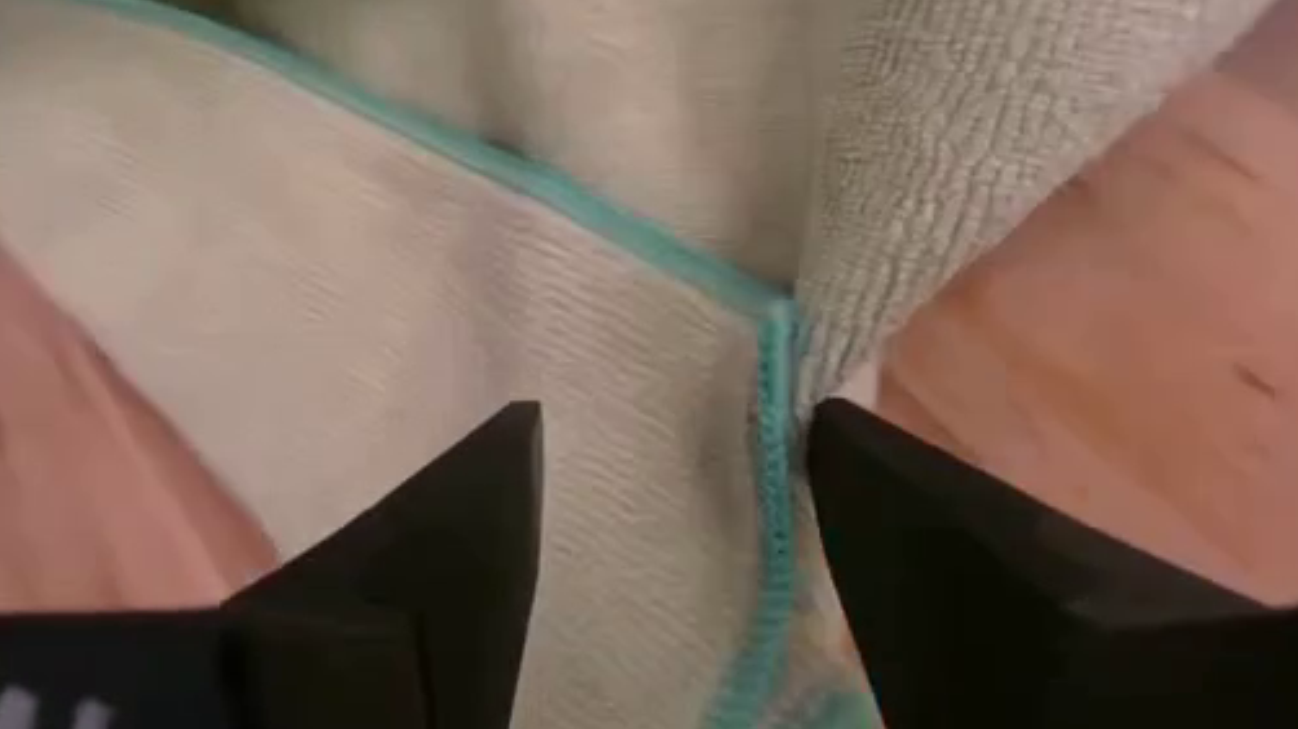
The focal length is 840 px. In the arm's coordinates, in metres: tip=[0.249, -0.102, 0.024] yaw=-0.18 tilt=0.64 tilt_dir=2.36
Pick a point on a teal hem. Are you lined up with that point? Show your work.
Teal hem: pixel (751, 686)
Spot straight below the gripper: (790, 400)
Offset right in the image ≈ -0.005 m
Offset up in the image ≈ -0.050 m
Image right, in the arm's axes = (cos(yaw), sin(yaw)) = (cos(-0.18), sin(-0.18)) = (0.984, -0.179)
Image up, in the arm's axes = (-sin(yaw), cos(yaw)) = (0.179, 0.984)
Move = offset right * image right + offset up * image up = -0.005 * (0.984, -0.179) + (-0.050) * (0.179, 0.984) = (-0.014, -0.048) m
Target = tip + move = (0.249, -0.102) + (-0.014, -0.048) = (0.235, -0.150) m
Length of the move = sqrt((-0.014)^2 + (-0.048)^2) = 0.050 m
Lined up (within 0.02 m)? 0.050 >= 0.02, so no
